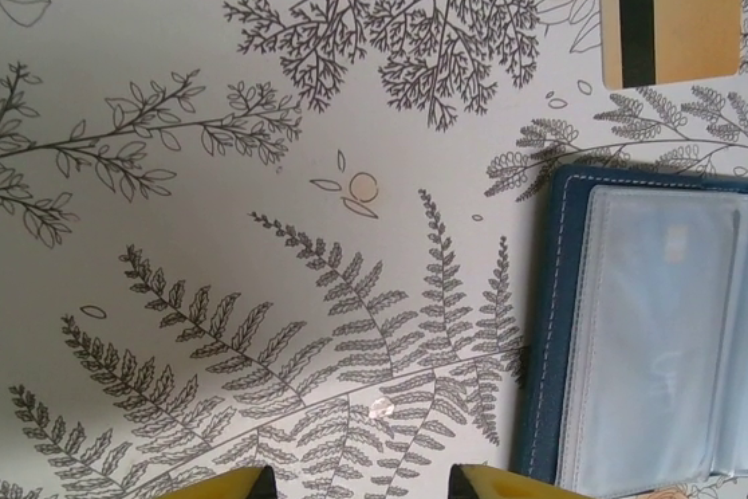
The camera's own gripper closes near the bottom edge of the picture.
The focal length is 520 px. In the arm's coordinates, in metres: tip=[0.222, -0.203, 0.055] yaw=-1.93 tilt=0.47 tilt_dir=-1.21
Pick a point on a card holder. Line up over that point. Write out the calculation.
Card holder: at (672, 391)
Going straight down, the gripper lands at: (301, 410)
Error right in the picture ~ 0.116 m
Error up in the picture ~ -0.007 m (measured parallel to the ground, though from here the point appears above the landing spot)
Picture right, in the arm's axes = (cos(yaw), sin(yaw)) = (cos(-1.93), sin(-1.93)) = (-0.352, -0.936)
Picture up, in the arm's axes = (-sin(yaw), cos(yaw)) = (0.936, -0.352)
Move = error right * picture right + error up * picture up = 0.116 * (-0.352, -0.936) + (-0.007) * (0.936, -0.352) = (-0.047, -0.106) m
Goal = tip + move = (0.222, -0.203) + (-0.047, -0.106) = (0.175, -0.309) m
Length of the move = sqrt((-0.047)**2 + (-0.106)**2) = 0.116 m
Lined up before the move (within 0.02 m)? 0.116 >= 0.02, so no
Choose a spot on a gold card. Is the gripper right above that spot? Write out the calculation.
Gold card: at (672, 27)
Going straight down, the gripper lands at: (301, 410)
Error right in the picture ~ 0.115 m
Error up in the picture ~ 0.102 m
Picture right, in the arm's axes = (cos(yaw), sin(yaw)) = (cos(-1.93), sin(-1.93)) = (-0.352, -0.936)
Picture up, in the arm's axes = (-sin(yaw), cos(yaw)) = (0.936, -0.352)
Move = error right * picture right + error up * picture up = 0.115 * (-0.352, -0.936) + 0.102 * (0.936, -0.352) = (0.055, -0.144) m
Goal = tip + move = (0.222, -0.203) + (0.055, -0.144) = (0.277, -0.347) m
Length of the move = sqrt(0.055**2 + (-0.144)**2) = 0.154 m
Lined up (within 0.02 m)? 0.154 >= 0.02, so no
